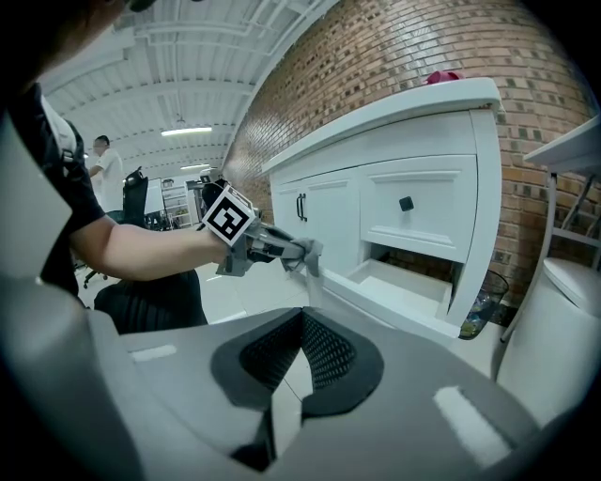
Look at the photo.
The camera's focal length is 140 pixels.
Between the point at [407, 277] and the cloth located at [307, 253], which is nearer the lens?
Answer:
the cloth located at [307, 253]
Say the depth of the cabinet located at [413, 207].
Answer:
27.3 cm
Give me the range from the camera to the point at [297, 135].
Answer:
126.7 cm
